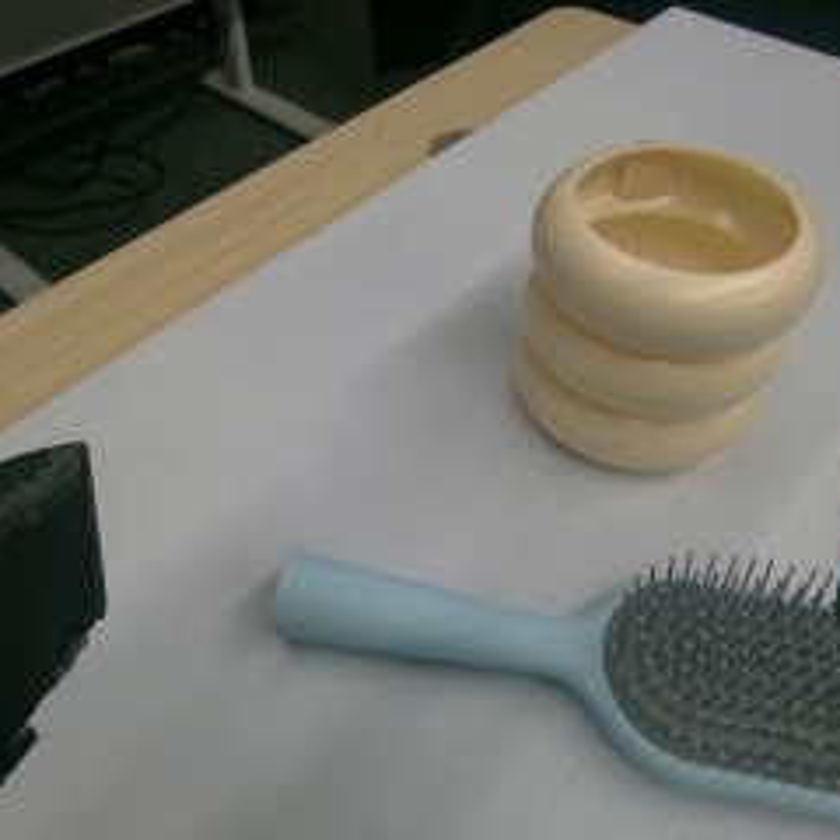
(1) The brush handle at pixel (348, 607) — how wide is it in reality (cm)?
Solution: 2.3 cm
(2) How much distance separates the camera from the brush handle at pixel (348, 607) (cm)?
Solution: 25.6 cm
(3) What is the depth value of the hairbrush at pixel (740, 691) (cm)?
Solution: 23.2 cm
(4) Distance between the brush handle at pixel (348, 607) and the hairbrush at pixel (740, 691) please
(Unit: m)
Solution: 0.126 m
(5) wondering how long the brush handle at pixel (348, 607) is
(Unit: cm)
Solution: 9.7 cm
